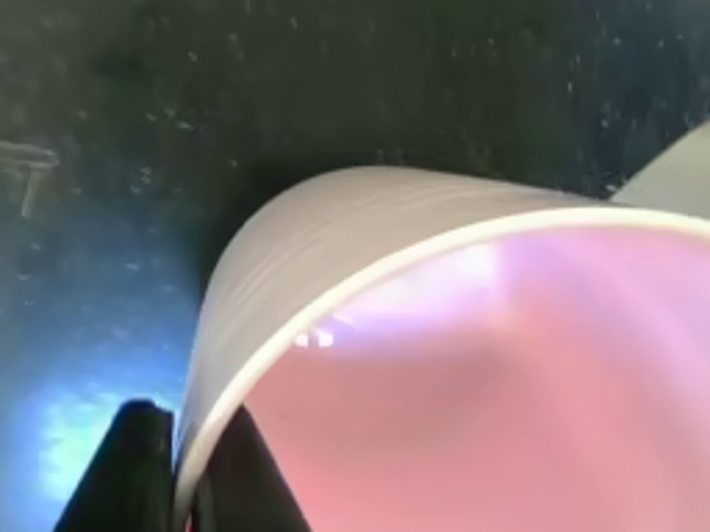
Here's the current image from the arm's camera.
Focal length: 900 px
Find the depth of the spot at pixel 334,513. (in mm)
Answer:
Roughly 146 mm.
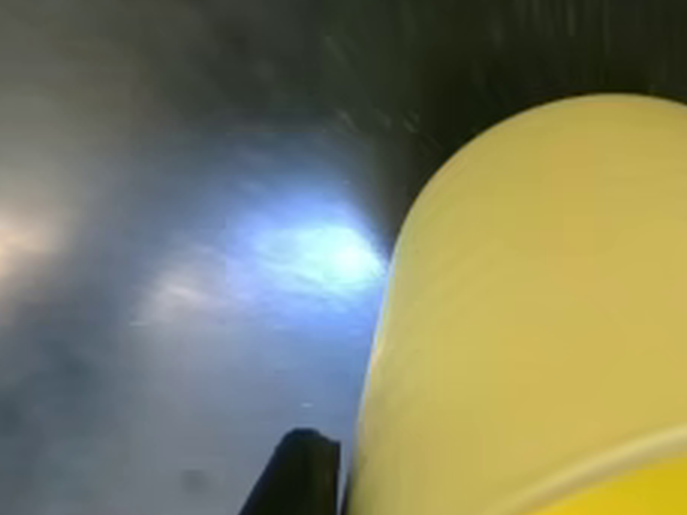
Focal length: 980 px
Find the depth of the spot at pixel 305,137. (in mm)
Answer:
Roughly 150 mm.
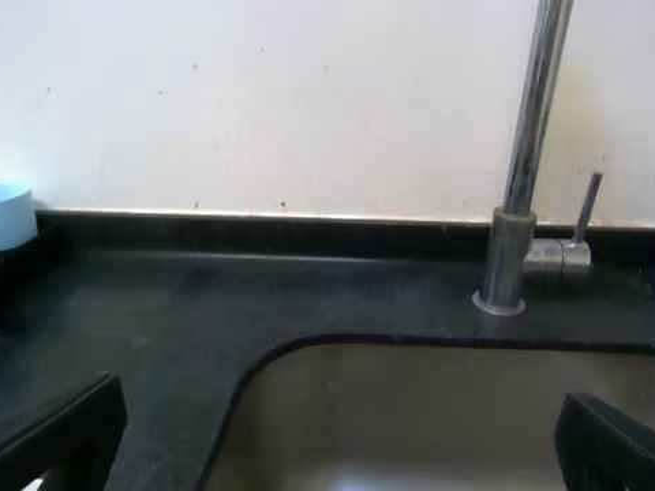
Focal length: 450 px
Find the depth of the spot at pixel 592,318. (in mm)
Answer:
Roughly 398 mm.
